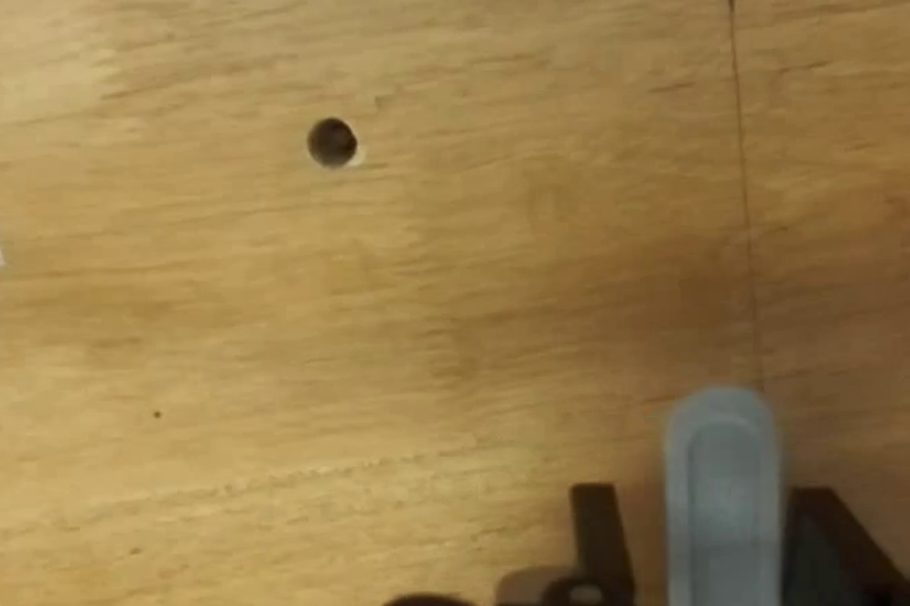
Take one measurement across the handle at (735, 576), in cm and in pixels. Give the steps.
Actual span: about 1.9 cm
Endpoints: (666, 578), (781, 575)
Span in the image = sqrt((781 - 666)^2 + (578 - 575)^2) = 115 px
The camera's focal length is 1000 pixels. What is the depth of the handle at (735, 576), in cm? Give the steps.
Depth = focal length * actual span / span in the image = 1000 * 1.9 / 115 = 16.5 cm
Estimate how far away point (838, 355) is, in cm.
21.2
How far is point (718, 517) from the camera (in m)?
0.164
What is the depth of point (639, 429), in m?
0.221
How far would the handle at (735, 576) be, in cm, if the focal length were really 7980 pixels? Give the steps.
Depth = focal length * actual span / span in the image = 7980 * 1.9 / 115 = 131.8 cm
